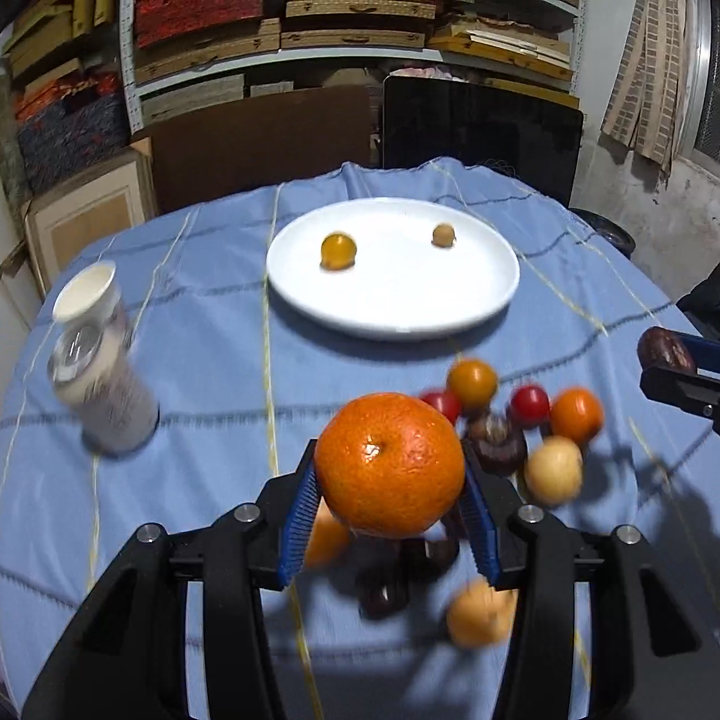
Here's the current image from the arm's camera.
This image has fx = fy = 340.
1. Along the horizontal axis of the image, is the can at [102, 389] left or right of the smaller tan fruit at [443, 236]?
left
2. Considering the gripper fingers open to 0.6 in, is the small orange fruit at [339, 250] too wide to fit between them? (Y/N)
Y
3. From the small orange fruit at [339, 250] to the large mandarin at [391, 461]: what is the 3D move in camera-relative left/right, up/down and forward/back? Use inches.
right 2.0 in; down 5.6 in; back 9.4 in
4. Judging by the image, which way, down or up, should the large mandarin at [391, 461] go to reach the smaller tan fruit at [443, 236]?
up
